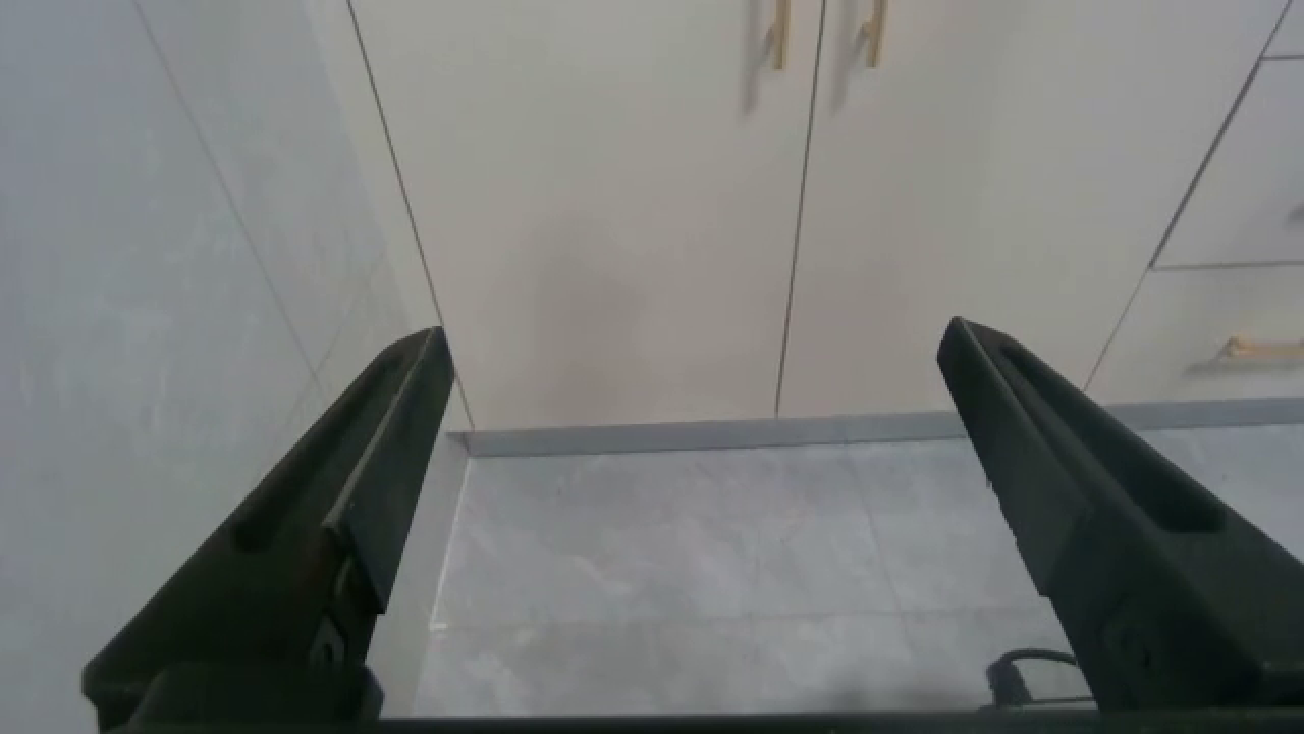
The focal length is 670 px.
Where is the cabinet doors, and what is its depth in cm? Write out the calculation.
Position in the image: (610, 204)
Endpoints: (414, 214), (797, 214)
Size in pixels = 797 - 414 = 383 px
Physical size: about 38.5 cm
Depth = focal length * physical size / size in pixels = 670 * 38.5 / 383 = 67.3 cm
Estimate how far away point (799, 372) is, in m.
0.82
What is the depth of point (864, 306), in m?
0.76
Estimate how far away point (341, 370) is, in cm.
59.7
